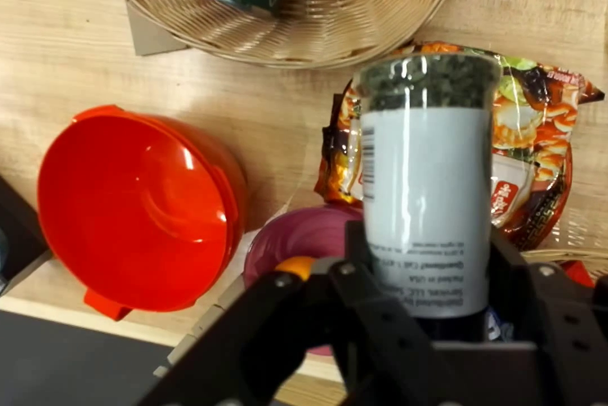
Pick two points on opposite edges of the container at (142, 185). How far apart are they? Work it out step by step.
Real size: about 13.9 cm
Opposite edges: (41, 167), (228, 260)
Size in pixels = sqrt((228 - 41)^2 + (260 - 167)^2) = 209 px
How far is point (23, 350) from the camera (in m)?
0.457
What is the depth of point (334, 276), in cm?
12.1
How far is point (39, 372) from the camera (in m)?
0.464
